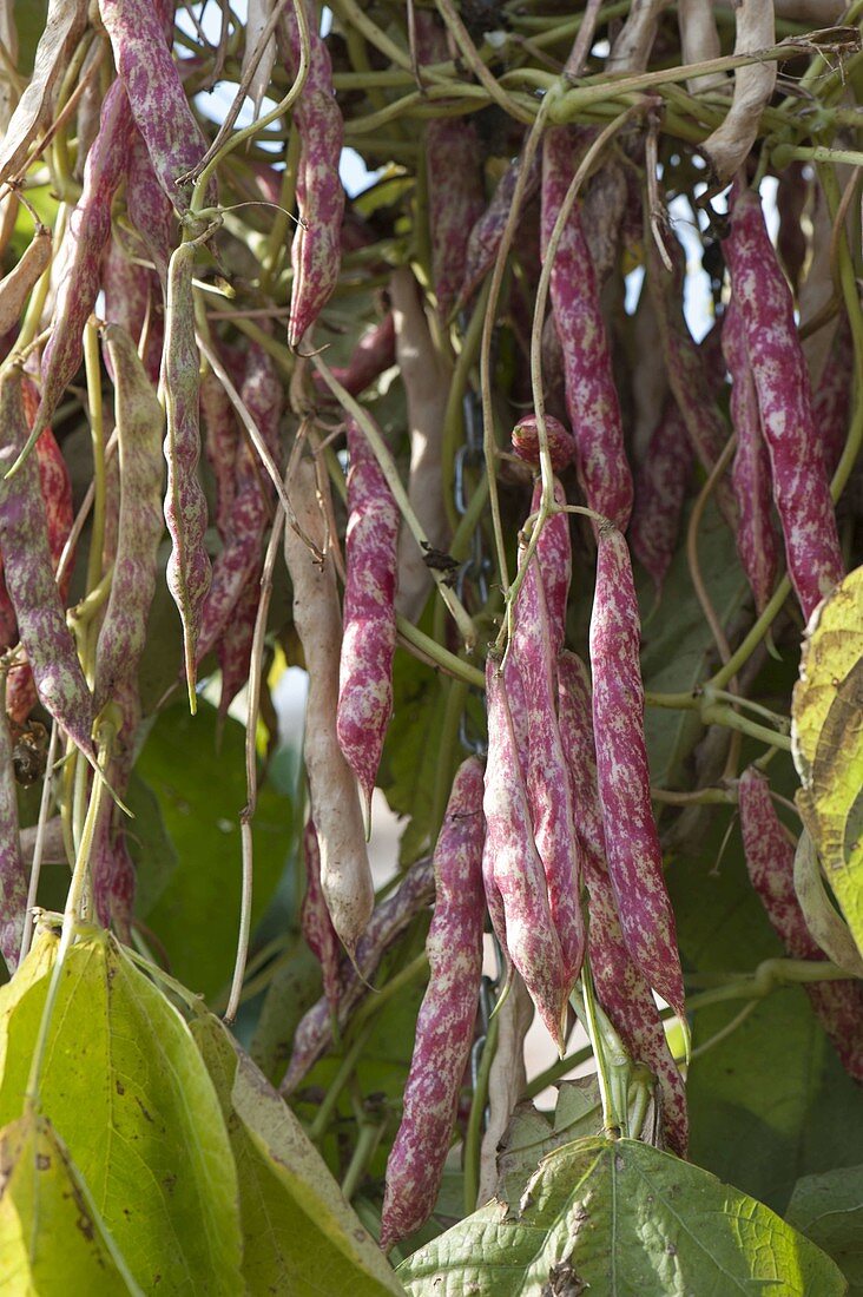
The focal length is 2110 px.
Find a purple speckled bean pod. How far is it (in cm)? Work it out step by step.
Position in the image: (604, 912)
Opposite edges: (561, 656), (678, 1153)
Apparent size = √((678 − 561)² + (1153 − 656)²) = 511 px
Actual size ≈ 14.0 cm
Distance from the camera = focal length × actual size ÷ apparent size = 2110 × 14.0 ÷ 511 = 57.8 cm
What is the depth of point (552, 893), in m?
0.562
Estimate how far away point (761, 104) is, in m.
0.619
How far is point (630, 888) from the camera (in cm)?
56.5
